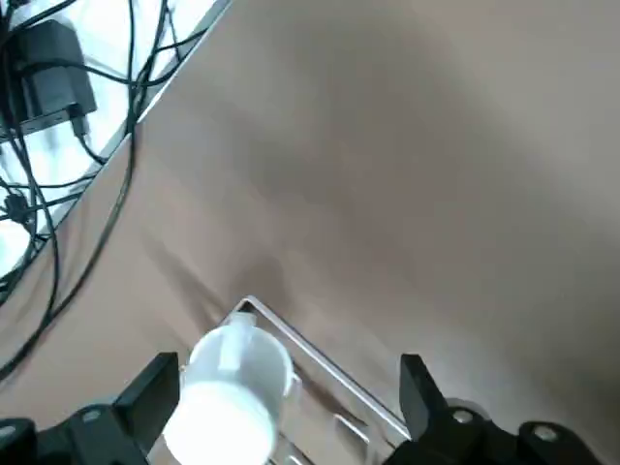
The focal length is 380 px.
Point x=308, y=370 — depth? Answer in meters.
0.374 meters
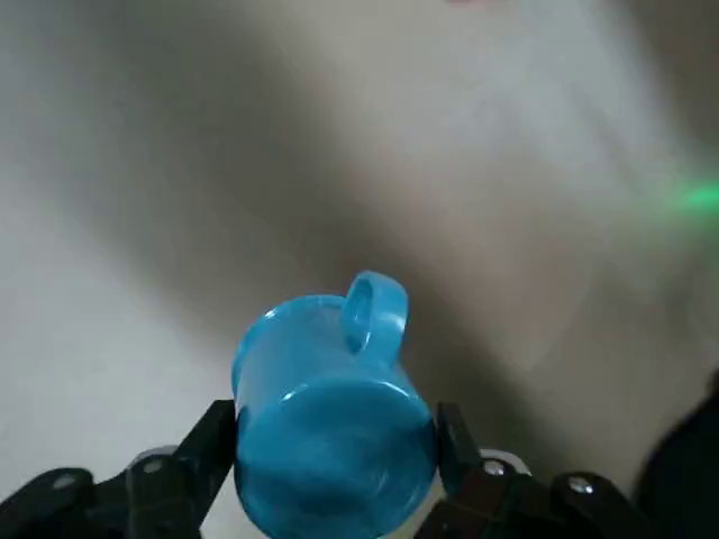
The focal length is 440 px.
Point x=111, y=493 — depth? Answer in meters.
0.100 meters
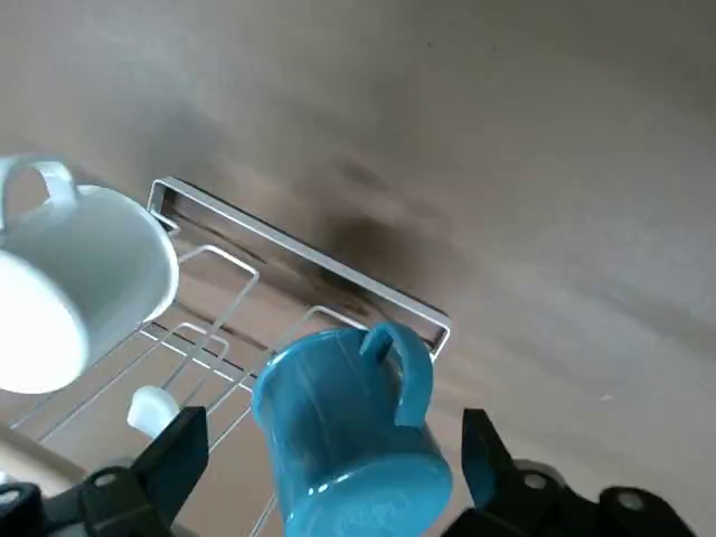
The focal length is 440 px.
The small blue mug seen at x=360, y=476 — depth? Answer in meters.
0.144 meters
